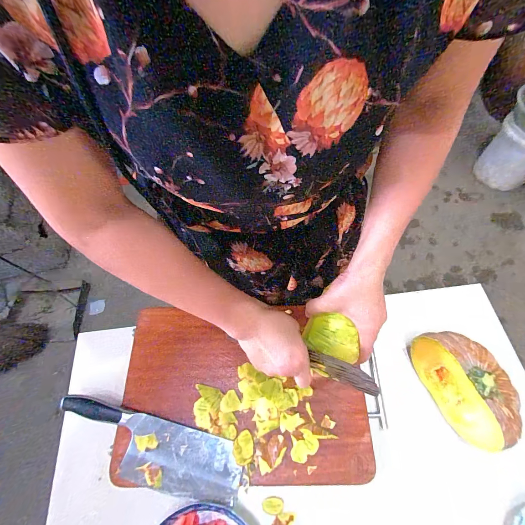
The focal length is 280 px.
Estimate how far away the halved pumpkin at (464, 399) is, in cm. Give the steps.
Endpoints: (430, 332), (505, 449)
Physical size ≈ 21.5 cm
Size in the image = √((505 − 430)² + (449 − 332)²) = 139 px
Depth = focal length × physical size / size in the image = 280 × 21.5 / 139 = 43.3 cm
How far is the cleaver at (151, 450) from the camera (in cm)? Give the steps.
Endpoints: (60, 409), (234, 459)
Physical size ≈ 27.5 cm
Size in the image = √((234 − 60)² + (459 − 409)²) = 181 px
Depth = focal length × physical size / size in the image = 280 × 27.5 / 181 = 42.5 cm
